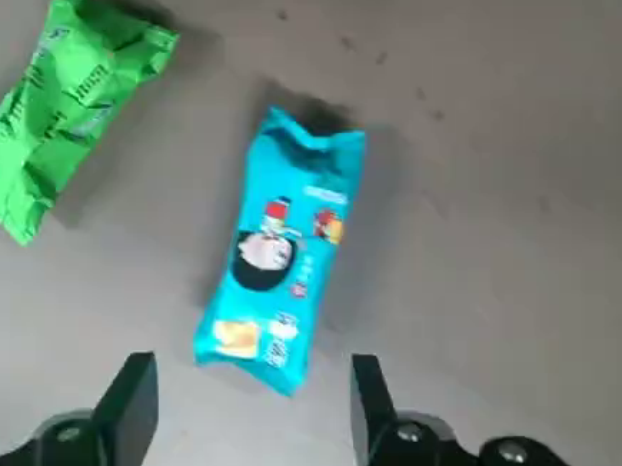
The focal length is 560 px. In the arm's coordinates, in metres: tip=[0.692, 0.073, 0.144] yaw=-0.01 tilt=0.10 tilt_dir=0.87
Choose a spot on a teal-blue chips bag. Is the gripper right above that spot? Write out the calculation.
Teal-blue chips bag: at (278, 252)
Spot straight below the gripper: (255, 291)
Gap right in the image: about 0.011 m
Gap up in the image: about 0.018 m
Image right, in the arm's axes = (cos(yaw), sin(yaw)) = (cos(-0.01), sin(-0.01)) = (1.000, -0.010)
Image up, in the arm's axes = (-sin(yaw), cos(yaw)) = (0.010, 1.000)
Move = gap right * image right + gap up * image up = 0.011 * (1.000, -0.010) + 0.018 * (0.010, 1.000) = (0.011, 0.018) m
Target = tip + move = (0.692, 0.073) + (0.011, 0.018) = (0.703, 0.091) m
Distance to move = sqrt(0.011^2 + 0.018^2) = 0.021 m
Lined up (within 0.02 m)? 0.021 >= 0.02, so no
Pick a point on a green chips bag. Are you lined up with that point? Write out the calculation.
Green chips bag: at (50, 143)
Spot straight below the gripper: (255, 291)
Gap right in the image: about -0.090 m
Gap up in the image: about 0.068 m
Image right, in the arm's axes = (cos(yaw), sin(yaw)) = (cos(-0.01), sin(-0.01)) = (1.000, -0.010)
Image up, in the arm's axes = (-sin(yaw), cos(yaw)) = (0.010, 1.000)
Move = gap right * image right + gap up * image up = -0.090 * (1.000, -0.010) + 0.068 * (0.010, 1.000) = (-0.089, 0.069) m
Target = tip + move = (0.692, 0.073) + (-0.089, 0.069) = (0.603, 0.142) m
Distance to move = sqrt((-0.089)^2 + 0.069^2) = 0.113 m
Lined up (within 0.02 m)? 0.113 >= 0.02, so no
